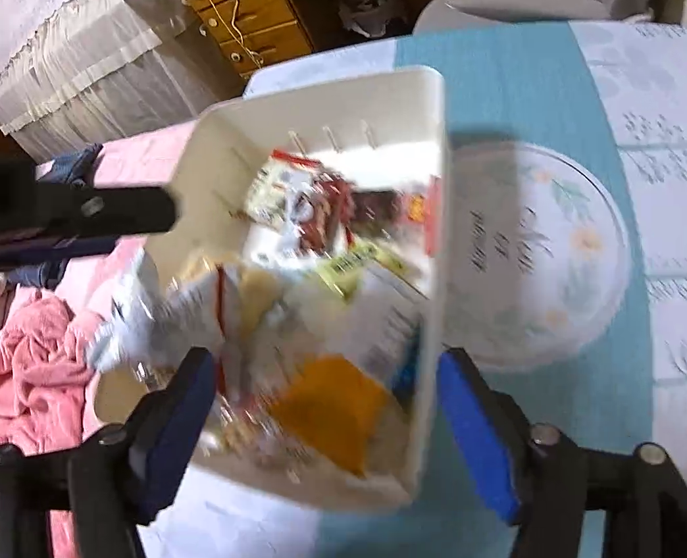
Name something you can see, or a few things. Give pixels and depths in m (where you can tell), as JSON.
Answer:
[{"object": "dark brown packet", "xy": [326, 216], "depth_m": 0.349}, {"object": "white plastic bin", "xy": [434, 164]}, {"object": "green packet", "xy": [358, 266]}]

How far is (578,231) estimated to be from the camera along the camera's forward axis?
278 millimetres

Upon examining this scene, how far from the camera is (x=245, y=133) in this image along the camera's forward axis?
0.391 m

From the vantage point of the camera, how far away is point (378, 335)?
8.20 inches

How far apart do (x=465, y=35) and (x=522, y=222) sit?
0.275m

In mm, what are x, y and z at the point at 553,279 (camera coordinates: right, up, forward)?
(156, -3, 272)

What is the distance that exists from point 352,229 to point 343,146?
0.354 ft

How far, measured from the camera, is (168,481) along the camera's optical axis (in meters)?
0.080

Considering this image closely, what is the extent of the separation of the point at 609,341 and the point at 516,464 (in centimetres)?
22.2

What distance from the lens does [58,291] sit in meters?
0.720

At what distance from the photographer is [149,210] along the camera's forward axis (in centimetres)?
13.1

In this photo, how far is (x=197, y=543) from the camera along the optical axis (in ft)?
0.897

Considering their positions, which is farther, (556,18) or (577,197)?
(556,18)

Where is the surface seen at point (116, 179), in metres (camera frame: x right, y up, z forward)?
(-0.513, 0.218, 0.786)

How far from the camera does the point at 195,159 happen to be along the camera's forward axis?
0.364 metres

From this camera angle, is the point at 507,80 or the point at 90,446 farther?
the point at 507,80

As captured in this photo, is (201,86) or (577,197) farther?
(201,86)

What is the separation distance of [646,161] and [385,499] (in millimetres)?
339
